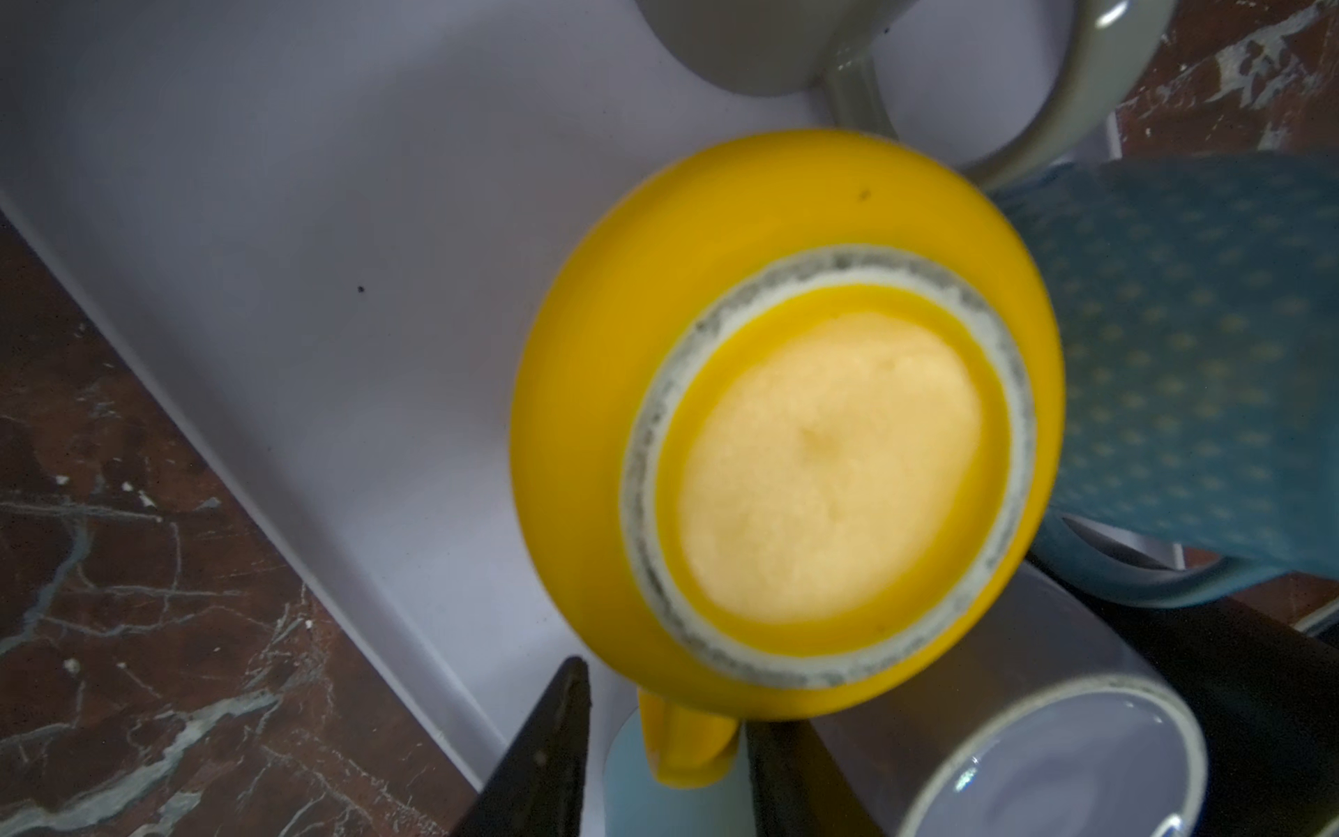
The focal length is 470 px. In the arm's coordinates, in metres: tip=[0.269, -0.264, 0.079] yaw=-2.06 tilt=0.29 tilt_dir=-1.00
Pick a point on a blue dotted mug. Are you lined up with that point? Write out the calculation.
Blue dotted mug: at (1188, 254)
Spot straight below the gripper: (632, 529)
Gap right in the image ~ 0.081 m
Gap up in the image ~ 0.077 m
Image right, in the arm's axes = (cos(yaw), sin(yaw)) = (cos(-2.06), sin(-2.06)) = (-0.470, -0.883)
Image up, in the arm's axes = (-sin(yaw), cos(yaw)) = (0.883, -0.470)
Move = gap right * image right + gap up * image up = 0.081 * (-0.470, -0.883) + 0.077 * (0.883, -0.470) = (0.030, -0.108) m
Target = tip + move = (0.269, -0.264) + (0.030, -0.108) = (0.299, -0.372) m
Distance to move = sqrt(0.030**2 + (-0.108)**2) = 0.112 m
Lined up (within 0.02 m)? 0.112 >= 0.02, so no
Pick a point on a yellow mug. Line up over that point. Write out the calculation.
Yellow mug: at (797, 228)
Spot straight below the gripper: (632, 529)
Gap right in the image ~ 0.011 m
Gap up in the image ~ 0.079 m
Image right, in the arm's axes = (cos(yaw), sin(yaw)) = (cos(-2.06), sin(-2.06)) = (-0.470, -0.883)
Image up, in the arm's axes = (-sin(yaw), cos(yaw)) = (0.883, -0.470)
Move = gap right * image right + gap up * image up = 0.011 * (-0.470, -0.883) + 0.079 * (0.883, -0.470) = (0.065, -0.047) m
Target = tip + move = (0.269, -0.264) + (0.065, -0.047) = (0.334, -0.311) m
Distance to move = sqrt(0.065**2 + (-0.047)**2) = 0.080 m
Lined up before moving (within 0.02 m)? 0.080 >= 0.02, so no
